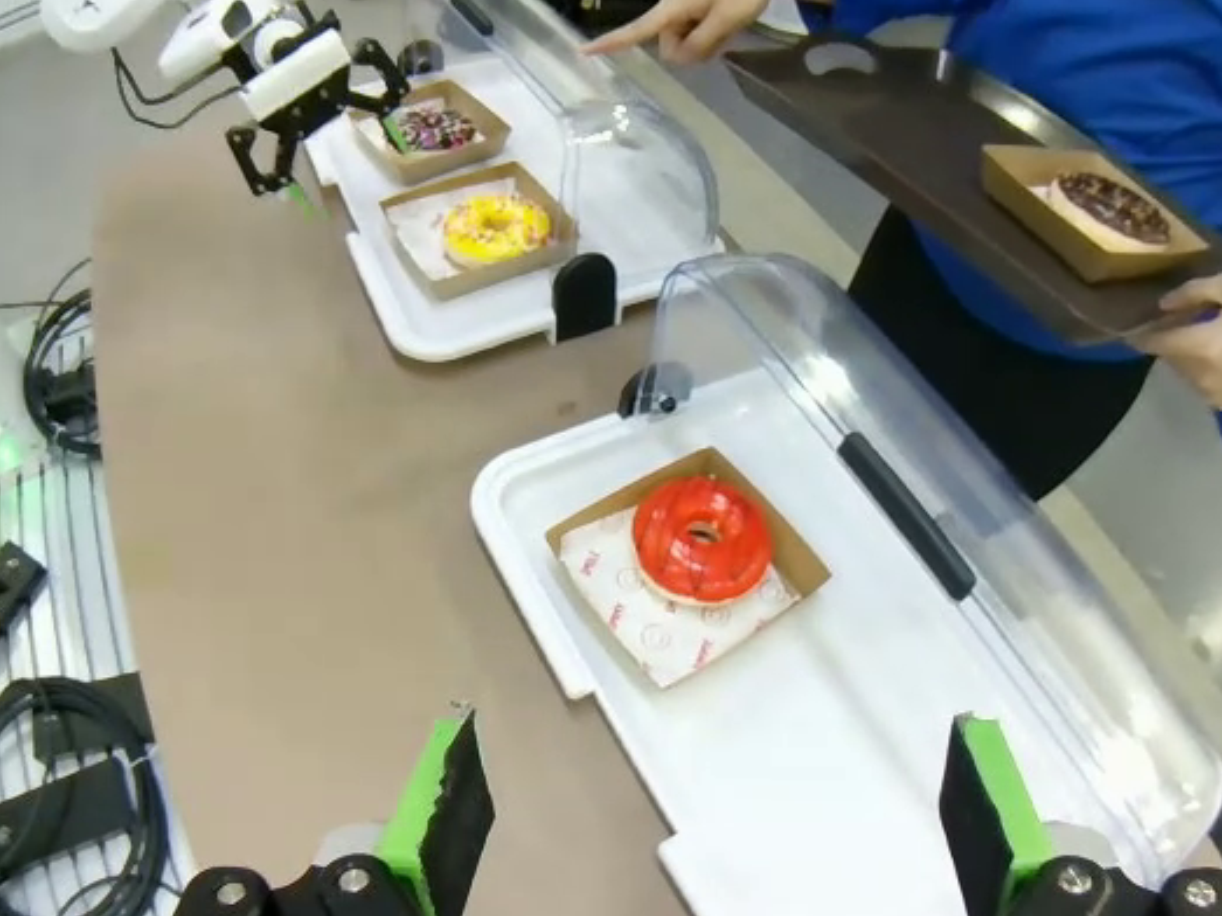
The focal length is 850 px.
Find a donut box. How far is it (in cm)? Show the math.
Pixel: (674, 639)
Endpoints: (598, 619), (769, 505)
Size in pixels = sqrt((769 - 598)**2 + (619 - 505)**2) = 206 px
Actual size ~ 13.6 cm
Depth = focal length * actual size / size in pixels = 850 * 13.6 / 206 = 56.1 cm
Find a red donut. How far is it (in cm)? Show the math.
Pixel: (704, 545)
Endpoints: (634, 540), (769, 540)
Size in pixels = 769 - 634 = 135 px
Actual size ~ 8.8 cm
Depth = focal length * actual size / size in pixels = 850 * 8.8 / 135 = 55.4 cm
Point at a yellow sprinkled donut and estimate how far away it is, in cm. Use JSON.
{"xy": [491, 227], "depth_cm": 70.1}
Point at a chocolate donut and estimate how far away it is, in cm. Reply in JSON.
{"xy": [1108, 199], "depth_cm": 47.0}
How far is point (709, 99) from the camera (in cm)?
266.8
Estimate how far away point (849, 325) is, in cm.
48.7
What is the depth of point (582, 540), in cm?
55.6
